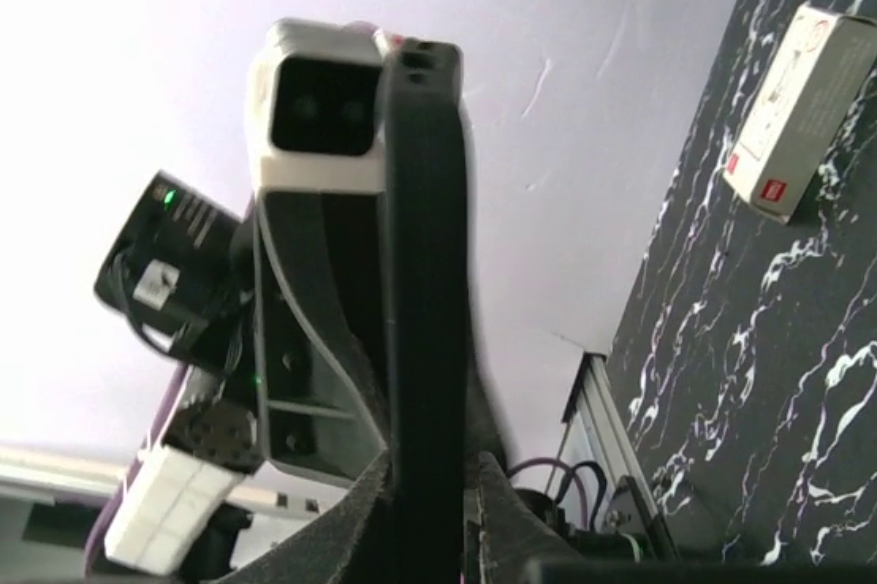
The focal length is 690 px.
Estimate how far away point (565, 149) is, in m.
0.68
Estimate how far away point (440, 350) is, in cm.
10.2
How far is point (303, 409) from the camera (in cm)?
23.8
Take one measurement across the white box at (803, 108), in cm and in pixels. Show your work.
Physical span ~ 5.3 cm
Edges: (763, 87), (838, 126)
Span in the image = sqrt((838 - 763)**2 + (126 - 87)**2) = 85 px
